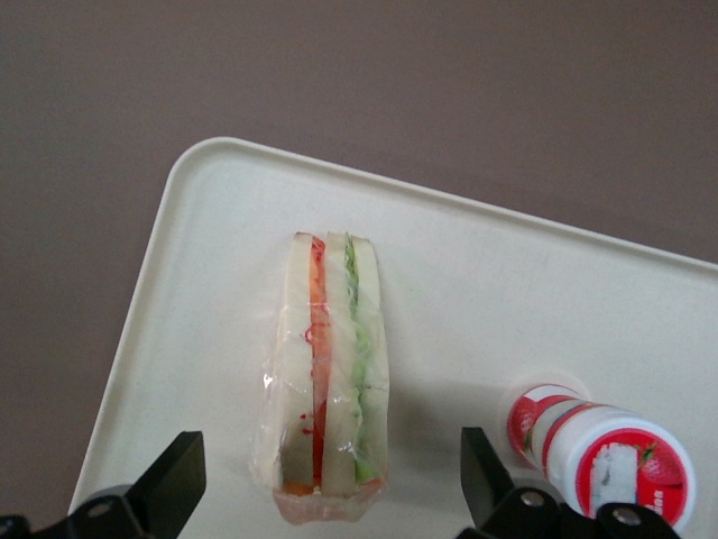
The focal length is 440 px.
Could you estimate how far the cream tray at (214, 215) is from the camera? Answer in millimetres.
The cream tray at (214, 215) sits 266 mm from the camera.
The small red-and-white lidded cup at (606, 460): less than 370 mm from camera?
Yes
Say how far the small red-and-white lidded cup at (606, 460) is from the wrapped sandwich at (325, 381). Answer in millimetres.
The small red-and-white lidded cup at (606, 460) and the wrapped sandwich at (325, 381) sit about 118 mm from each other.
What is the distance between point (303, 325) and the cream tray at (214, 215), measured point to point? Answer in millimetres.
Straight-line distance, point (303, 325) to the cream tray at (214, 215): 119 mm.
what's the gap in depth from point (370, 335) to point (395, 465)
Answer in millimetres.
From the camera, point (395, 465) is more distant than point (370, 335) by 61 mm.
